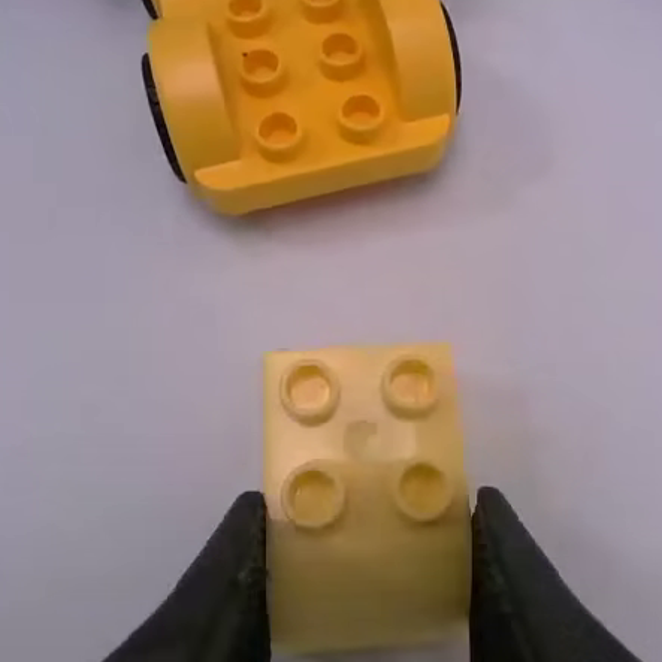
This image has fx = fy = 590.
<question>how far to the block at <365, 483> from gripper tips in each direction
In centimetres, please. Number only. Count right and up and forward as positive.</question>
<answer>-0.1, +1.0, -0.1</answer>
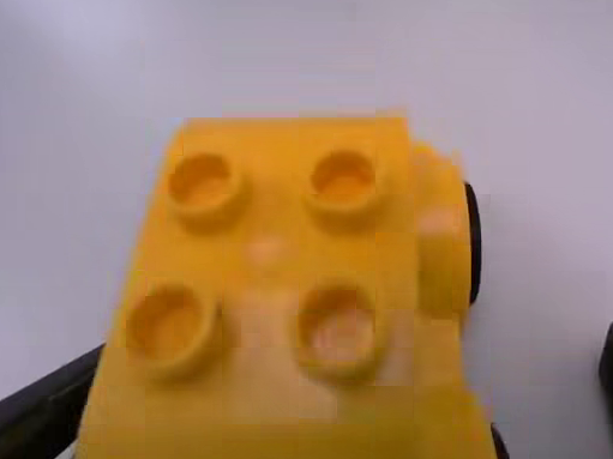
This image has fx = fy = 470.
<question>how far to the yellow vehicle from gripper tips in each direction
In centimetres, please. Number only. Count right and up and forward as positive.</question>
<answer>-1.0, +3.6, -2.4</answer>
